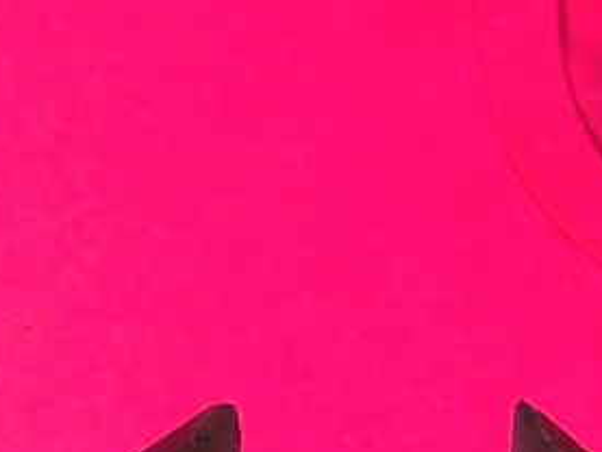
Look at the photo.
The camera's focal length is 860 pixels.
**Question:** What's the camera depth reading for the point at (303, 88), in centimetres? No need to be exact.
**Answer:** Estimated at 22 centimeters.

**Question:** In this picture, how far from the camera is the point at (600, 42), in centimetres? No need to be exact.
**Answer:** 20 centimeters from the camera.

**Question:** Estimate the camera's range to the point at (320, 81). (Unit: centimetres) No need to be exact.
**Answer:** The depth is 22 centimeters.

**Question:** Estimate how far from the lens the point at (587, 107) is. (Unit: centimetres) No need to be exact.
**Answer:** Its depth is about 20 centimeters.

